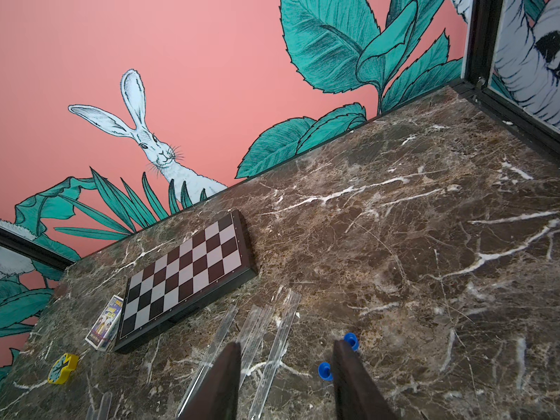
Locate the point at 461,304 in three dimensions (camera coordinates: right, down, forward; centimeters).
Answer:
(20.0, 9.7, 25.4)

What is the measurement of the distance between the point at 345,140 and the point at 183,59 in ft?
1.12

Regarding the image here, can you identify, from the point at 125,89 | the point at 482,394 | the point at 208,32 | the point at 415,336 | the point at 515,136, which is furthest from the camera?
the point at 125,89

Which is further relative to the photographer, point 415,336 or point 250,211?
point 250,211

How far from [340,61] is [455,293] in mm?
415

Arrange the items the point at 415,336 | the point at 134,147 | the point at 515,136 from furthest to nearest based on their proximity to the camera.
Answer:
1. the point at 134,147
2. the point at 515,136
3. the point at 415,336

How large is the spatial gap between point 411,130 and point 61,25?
62.0 cm

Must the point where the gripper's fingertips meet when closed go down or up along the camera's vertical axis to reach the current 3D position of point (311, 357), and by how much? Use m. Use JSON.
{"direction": "down", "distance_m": 0.119}

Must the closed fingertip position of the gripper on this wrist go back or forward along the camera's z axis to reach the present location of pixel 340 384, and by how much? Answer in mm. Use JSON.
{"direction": "back", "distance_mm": 18}

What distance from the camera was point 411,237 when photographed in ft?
1.05

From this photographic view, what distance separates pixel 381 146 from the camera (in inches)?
17.40

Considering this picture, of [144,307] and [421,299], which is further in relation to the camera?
[144,307]

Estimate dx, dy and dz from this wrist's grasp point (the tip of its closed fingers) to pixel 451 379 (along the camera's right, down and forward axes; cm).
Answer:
(16.6, 10.1, 12.9)

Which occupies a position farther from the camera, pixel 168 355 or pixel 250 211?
pixel 250 211

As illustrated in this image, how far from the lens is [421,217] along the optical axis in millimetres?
330

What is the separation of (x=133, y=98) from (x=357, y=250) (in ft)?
1.64

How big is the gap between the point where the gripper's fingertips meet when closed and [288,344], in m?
0.25

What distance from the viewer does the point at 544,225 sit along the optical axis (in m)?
0.26

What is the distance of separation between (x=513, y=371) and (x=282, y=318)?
0.24 meters

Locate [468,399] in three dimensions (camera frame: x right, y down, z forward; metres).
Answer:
(0.174, 0.164, 0.211)

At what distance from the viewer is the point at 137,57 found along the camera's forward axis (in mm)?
432

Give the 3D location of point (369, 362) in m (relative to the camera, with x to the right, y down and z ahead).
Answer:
(0.101, 0.160, 0.260)

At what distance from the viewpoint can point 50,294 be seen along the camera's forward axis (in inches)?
28.27

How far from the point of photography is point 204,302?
1.308ft

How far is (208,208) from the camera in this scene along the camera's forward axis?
1.895 ft

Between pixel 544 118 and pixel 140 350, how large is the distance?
77.9 cm

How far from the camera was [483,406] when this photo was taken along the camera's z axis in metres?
0.20
